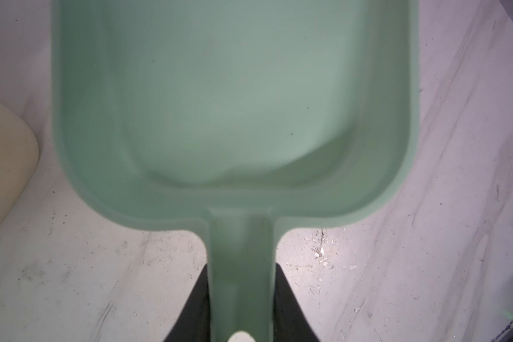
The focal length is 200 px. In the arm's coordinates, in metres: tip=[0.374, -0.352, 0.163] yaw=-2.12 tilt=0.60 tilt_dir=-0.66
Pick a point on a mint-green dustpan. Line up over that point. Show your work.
Mint-green dustpan: at (200, 103)
Going straight down, the gripper lands at: (241, 278)
Offset right in the picture ≈ -0.021 m
Offset up in the picture ≈ 0.081 m
Picture right, in the arm's axes = (cos(yaw), sin(yaw)) = (cos(-2.12), sin(-2.12)) = (-0.522, -0.853)
Picture up, in the arm's axes = (-sin(yaw), cos(yaw)) = (0.853, -0.522)
Move = offset right × picture right + offset up × picture up = -0.021 × (-0.522, -0.853) + 0.081 × (0.853, -0.522) = (0.080, -0.024) m
New position = tip + move = (0.374, -0.352) + (0.080, -0.024) = (0.454, -0.376) m
Distance to move = √(0.080² + (-0.024)²) = 0.084 m
Lined up already (within 0.02 m)? 0.084 ≥ 0.02, so no
